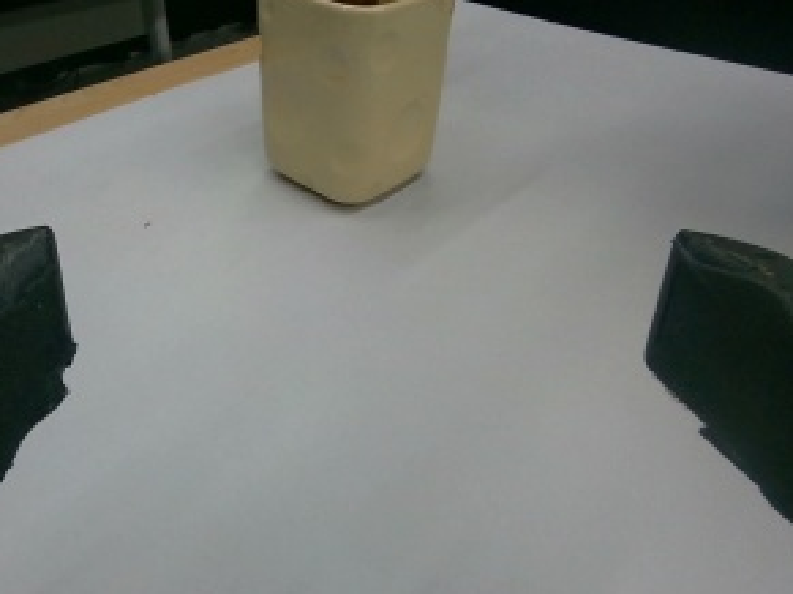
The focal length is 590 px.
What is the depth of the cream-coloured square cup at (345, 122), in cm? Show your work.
True span ≈ 10.0 cm
Opposite edges: (339, 200), (354, 7)
Apparent span = sqrt((354 - 339)^2 + (200 - 7)^2) = 194 px
Depth = focal length * true span / apparent span = 590 * 10.0 / 194 = 30.4 cm
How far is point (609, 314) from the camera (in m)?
0.274
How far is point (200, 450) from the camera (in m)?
0.217
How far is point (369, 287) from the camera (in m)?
0.288
